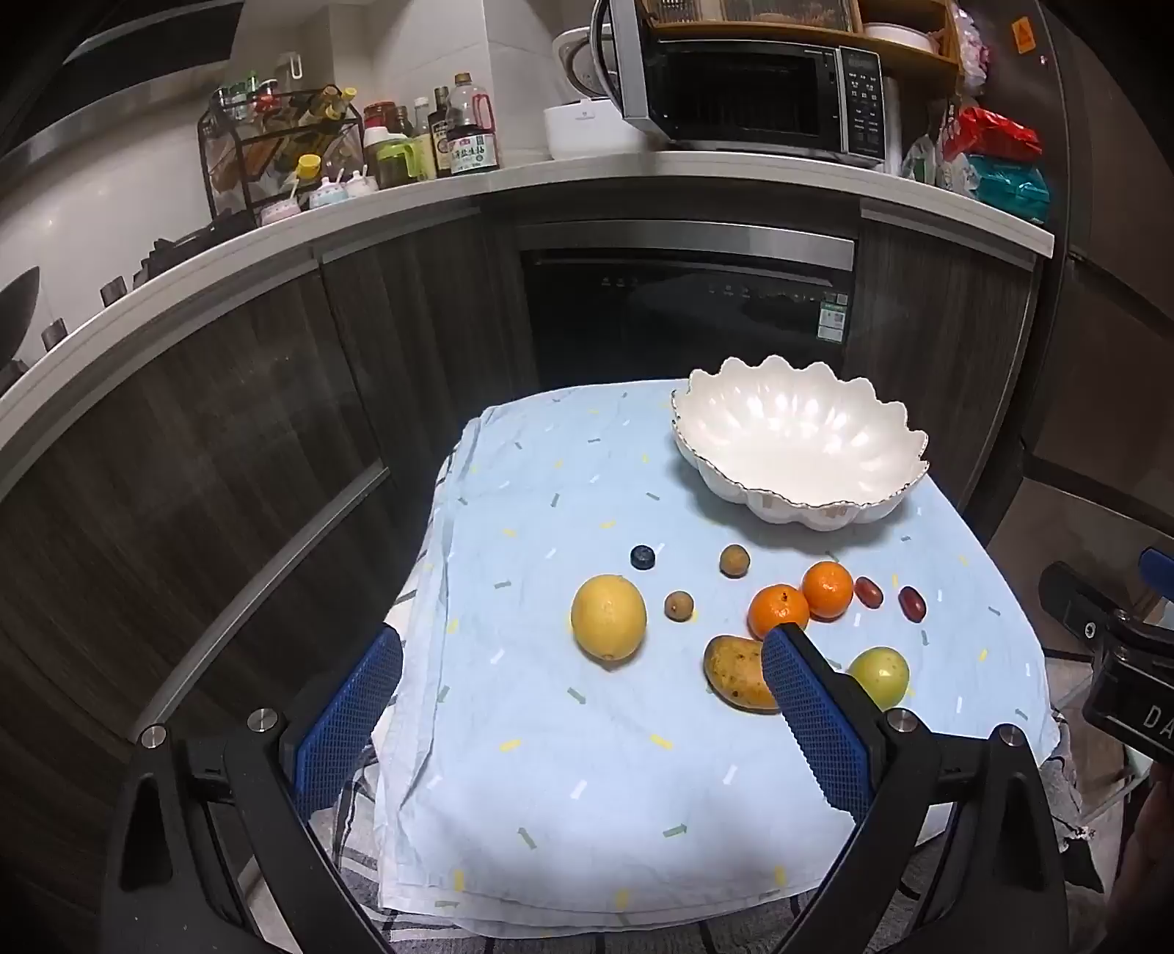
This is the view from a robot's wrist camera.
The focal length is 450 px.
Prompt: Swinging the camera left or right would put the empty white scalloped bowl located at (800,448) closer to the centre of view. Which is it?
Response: right

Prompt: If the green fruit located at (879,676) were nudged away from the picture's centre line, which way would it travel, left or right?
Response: right

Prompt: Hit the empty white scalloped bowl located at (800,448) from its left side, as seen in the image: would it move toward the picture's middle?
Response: no

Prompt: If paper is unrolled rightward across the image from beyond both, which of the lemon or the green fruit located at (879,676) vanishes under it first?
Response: the lemon

